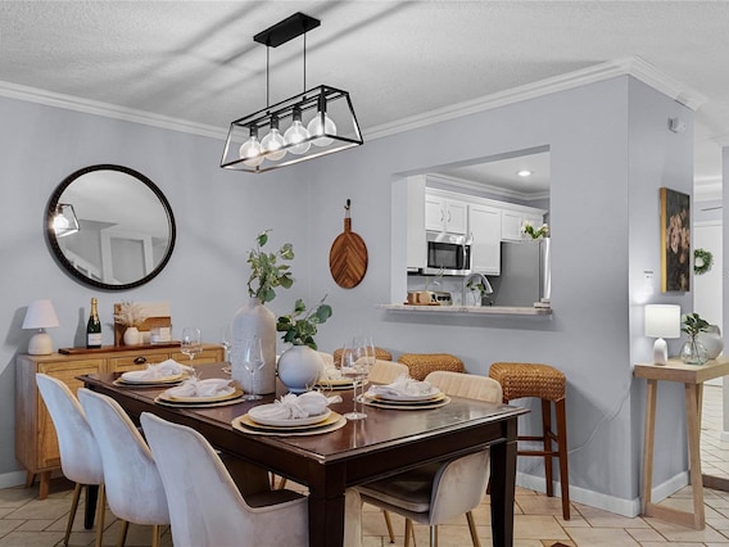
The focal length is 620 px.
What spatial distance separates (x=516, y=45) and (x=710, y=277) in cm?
625

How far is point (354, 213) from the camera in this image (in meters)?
4.86

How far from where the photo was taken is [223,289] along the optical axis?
474 centimetres

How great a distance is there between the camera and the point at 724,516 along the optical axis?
11.0 ft

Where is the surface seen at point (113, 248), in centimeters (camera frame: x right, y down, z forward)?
(-167, -17, 412)

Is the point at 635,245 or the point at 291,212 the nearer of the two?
the point at 635,245

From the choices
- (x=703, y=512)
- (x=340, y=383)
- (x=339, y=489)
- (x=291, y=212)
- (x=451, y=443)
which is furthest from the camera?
(x=291, y=212)

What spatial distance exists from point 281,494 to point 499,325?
2060 millimetres

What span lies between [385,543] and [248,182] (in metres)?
2.96

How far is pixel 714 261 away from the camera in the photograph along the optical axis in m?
8.03

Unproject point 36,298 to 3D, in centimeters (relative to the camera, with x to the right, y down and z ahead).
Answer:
(-202, 15, 381)

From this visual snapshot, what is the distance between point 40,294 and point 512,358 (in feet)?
9.68

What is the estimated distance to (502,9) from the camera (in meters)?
2.73

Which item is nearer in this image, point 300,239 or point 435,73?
point 435,73

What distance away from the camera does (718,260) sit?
8038 mm

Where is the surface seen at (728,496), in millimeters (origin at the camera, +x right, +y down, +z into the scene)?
(2136, 1307, 3675)

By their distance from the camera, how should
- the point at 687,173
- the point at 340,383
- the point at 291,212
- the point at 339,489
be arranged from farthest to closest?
the point at 291,212
the point at 687,173
the point at 340,383
the point at 339,489

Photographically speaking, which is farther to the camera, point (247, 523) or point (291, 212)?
point (291, 212)

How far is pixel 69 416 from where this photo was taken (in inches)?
98.8

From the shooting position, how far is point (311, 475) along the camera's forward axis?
167 cm

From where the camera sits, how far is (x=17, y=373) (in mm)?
3695

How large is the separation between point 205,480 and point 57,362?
2235mm

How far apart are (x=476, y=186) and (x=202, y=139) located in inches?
129
